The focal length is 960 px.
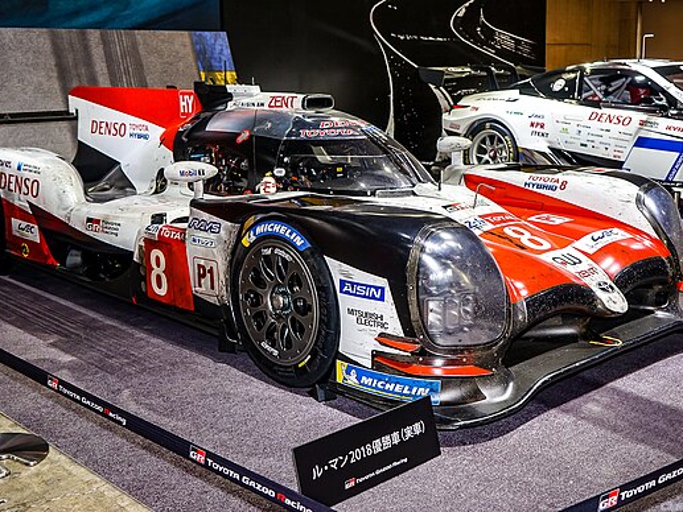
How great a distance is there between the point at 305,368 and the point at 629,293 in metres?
1.65

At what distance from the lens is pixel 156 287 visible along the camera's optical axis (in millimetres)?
4653

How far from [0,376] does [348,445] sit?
230cm

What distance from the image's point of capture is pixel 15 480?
3255mm

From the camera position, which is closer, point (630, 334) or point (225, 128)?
point (630, 334)

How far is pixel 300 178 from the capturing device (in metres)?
4.63

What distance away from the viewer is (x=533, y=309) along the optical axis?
3678 mm

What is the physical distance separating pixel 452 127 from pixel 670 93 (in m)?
2.08

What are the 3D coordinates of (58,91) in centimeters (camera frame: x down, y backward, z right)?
(-135, -785, -233)

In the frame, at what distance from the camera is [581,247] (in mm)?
4264

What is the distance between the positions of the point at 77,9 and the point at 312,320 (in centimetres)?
570

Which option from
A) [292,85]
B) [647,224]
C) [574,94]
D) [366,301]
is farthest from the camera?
[292,85]

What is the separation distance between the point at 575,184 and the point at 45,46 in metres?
4.86

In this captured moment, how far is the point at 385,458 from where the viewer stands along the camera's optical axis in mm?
2768

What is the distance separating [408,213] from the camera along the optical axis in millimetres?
3638

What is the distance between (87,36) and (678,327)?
225 inches

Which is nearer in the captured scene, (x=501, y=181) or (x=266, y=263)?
(x=266, y=263)

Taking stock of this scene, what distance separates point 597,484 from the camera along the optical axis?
3150 mm

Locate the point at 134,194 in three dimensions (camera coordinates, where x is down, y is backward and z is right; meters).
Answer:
(-0.36, -5.64, -1.23)

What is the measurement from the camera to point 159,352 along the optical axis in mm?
4587

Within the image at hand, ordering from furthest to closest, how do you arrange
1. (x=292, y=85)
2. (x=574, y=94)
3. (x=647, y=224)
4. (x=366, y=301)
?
1. (x=292, y=85)
2. (x=574, y=94)
3. (x=647, y=224)
4. (x=366, y=301)

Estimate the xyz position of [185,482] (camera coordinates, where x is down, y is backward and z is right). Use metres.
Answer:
(0.76, -3.19, -0.52)

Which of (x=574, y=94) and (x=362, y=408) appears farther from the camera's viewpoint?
(x=574, y=94)
